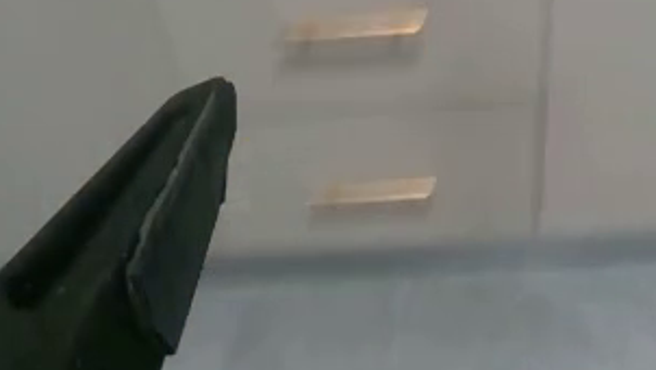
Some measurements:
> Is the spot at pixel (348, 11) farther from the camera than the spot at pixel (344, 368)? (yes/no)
No
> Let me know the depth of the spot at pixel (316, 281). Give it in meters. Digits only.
1.043
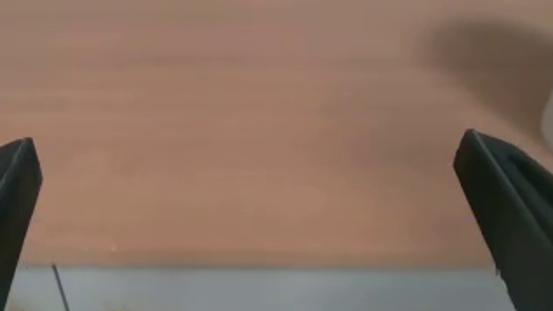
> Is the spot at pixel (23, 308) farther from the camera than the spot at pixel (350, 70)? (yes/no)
No
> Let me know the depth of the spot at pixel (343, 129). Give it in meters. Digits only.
0.498
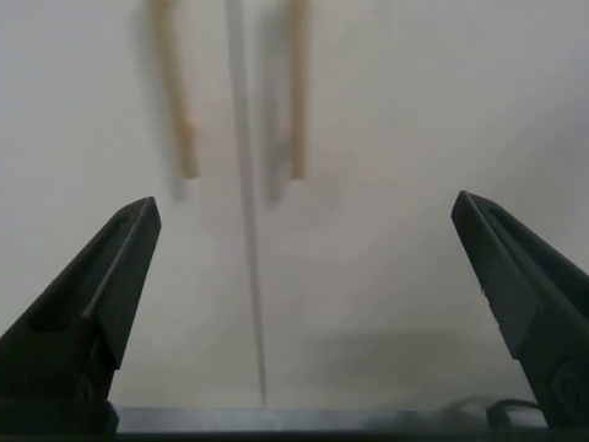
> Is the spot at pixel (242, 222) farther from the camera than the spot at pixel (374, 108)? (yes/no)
Yes
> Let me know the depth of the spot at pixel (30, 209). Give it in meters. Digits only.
0.321
